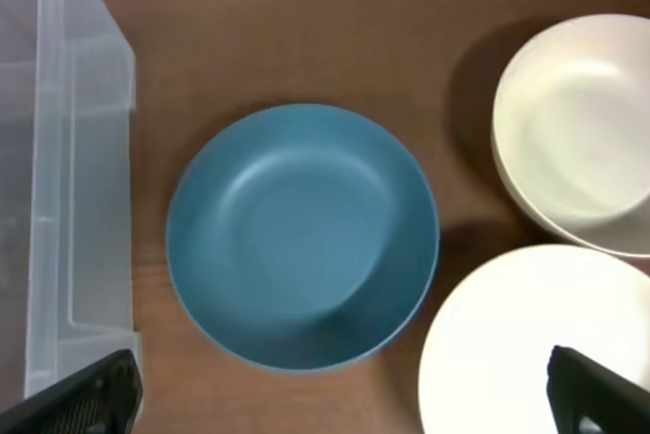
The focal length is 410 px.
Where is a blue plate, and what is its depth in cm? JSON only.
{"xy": [301, 238], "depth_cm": 35.0}
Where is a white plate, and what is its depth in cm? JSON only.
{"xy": [495, 348], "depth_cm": 32.3}
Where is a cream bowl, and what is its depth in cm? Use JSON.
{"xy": [606, 125], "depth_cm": 36.7}
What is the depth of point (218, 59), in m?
0.391
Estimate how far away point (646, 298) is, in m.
0.292
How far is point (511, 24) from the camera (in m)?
0.394
